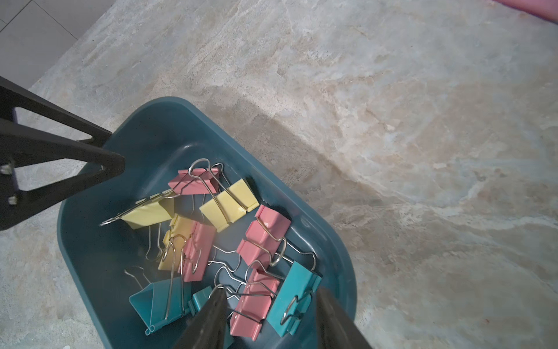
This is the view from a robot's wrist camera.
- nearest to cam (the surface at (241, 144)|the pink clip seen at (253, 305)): The pink clip seen at (253, 305).
